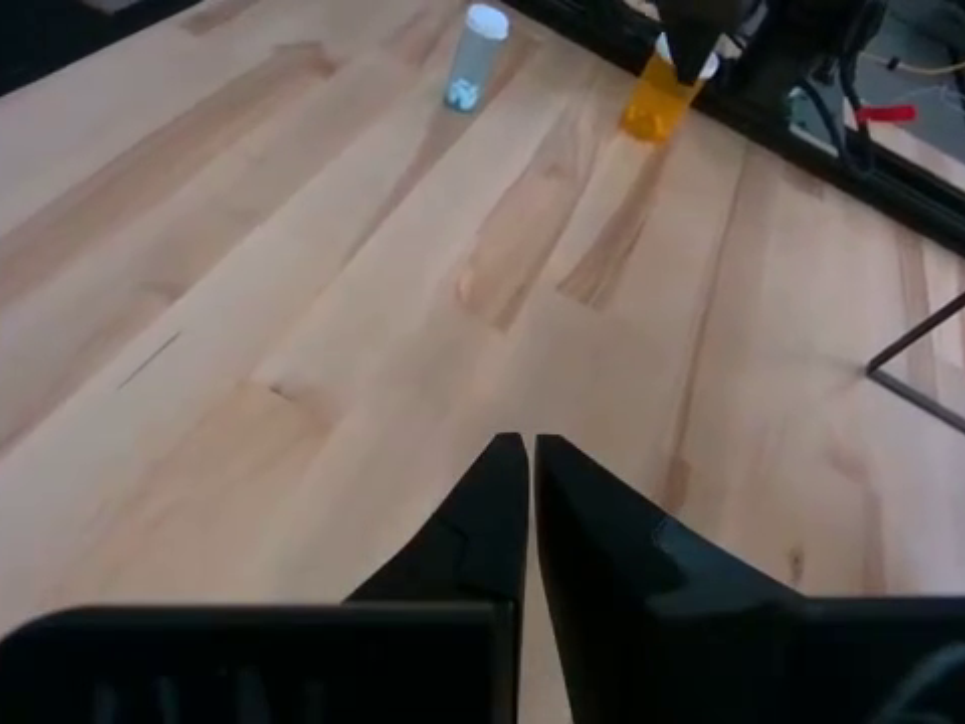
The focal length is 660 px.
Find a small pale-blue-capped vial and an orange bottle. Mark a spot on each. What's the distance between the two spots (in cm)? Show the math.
Small pale-blue-capped vial: pixel (487, 29), depth ≈ 40.3 cm
Orange bottle: pixel (660, 99), depth ≈ 47.3 cm
Gap across the image ≈ 12.6 cm
Depth gap = 47.3 - 40.3 = 7.0 cm
Distance = sqrt(gap across the image^2 + depth gap^2) = sqrt(12.6^2 + 7.0^2) = 14.4 cm
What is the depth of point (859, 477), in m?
0.356
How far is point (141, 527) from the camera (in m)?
0.229
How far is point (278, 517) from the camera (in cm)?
24.6
